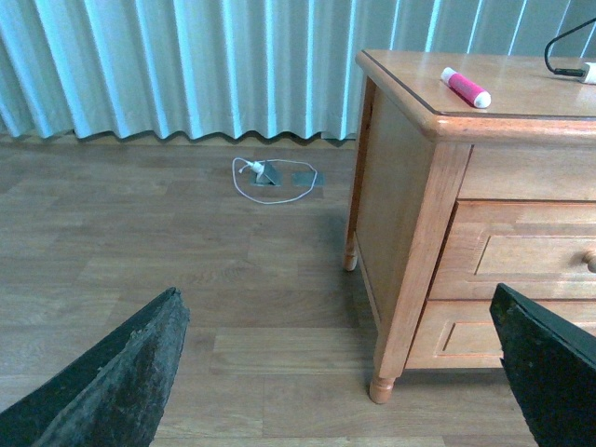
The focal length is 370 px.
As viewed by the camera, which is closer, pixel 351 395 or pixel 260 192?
pixel 351 395

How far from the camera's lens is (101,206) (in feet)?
3.81

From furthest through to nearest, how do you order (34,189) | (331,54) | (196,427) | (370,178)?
1. (331,54)
2. (34,189)
3. (370,178)
4. (196,427)

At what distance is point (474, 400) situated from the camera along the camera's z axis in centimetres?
65.3

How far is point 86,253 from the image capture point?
97.0 centimetres

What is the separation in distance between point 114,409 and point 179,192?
1.25 metres

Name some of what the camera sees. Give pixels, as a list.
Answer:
- white cable (272,178)

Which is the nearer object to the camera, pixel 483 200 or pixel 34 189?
pixel 483 200

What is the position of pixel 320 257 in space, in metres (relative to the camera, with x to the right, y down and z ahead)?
(0.062, 0.076, 0.988)

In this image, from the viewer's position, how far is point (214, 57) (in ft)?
4.64

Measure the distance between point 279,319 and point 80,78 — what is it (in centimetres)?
128.4

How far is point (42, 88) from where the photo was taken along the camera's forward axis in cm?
143.1

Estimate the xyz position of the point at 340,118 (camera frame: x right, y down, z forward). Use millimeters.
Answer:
(181, -464, 1564)

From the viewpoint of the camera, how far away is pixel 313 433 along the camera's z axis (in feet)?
1.97

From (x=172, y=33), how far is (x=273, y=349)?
47.53 inches

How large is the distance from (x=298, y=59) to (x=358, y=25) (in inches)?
9.81

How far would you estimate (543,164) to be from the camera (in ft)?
1.23

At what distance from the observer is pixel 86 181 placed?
1293 millimetres
